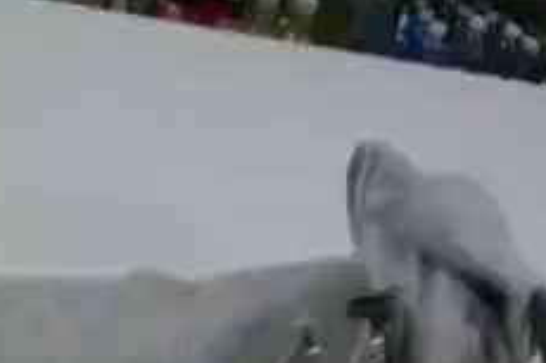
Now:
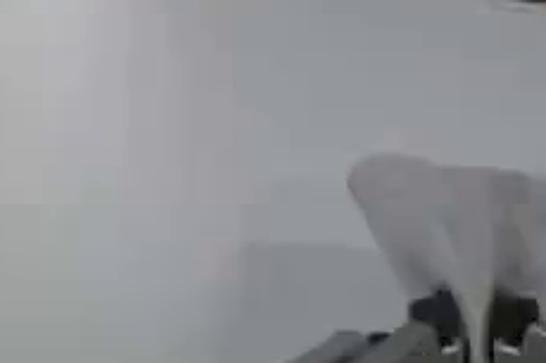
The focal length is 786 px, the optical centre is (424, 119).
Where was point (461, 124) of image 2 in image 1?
out of view
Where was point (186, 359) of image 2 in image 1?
out of view
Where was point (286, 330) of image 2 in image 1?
out of view
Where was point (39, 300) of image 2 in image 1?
out of view
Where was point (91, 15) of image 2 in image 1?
out of view
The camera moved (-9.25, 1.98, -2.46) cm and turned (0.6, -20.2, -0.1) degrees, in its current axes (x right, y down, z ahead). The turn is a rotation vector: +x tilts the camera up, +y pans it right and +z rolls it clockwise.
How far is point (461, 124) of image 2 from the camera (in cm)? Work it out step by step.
Match in image 1: out of view, so can't triangulate
Depth ~ 40.4 cm
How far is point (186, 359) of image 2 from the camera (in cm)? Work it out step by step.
Match in image 1: out of view, so can't triangulate
Depth ~ 23.9 cm
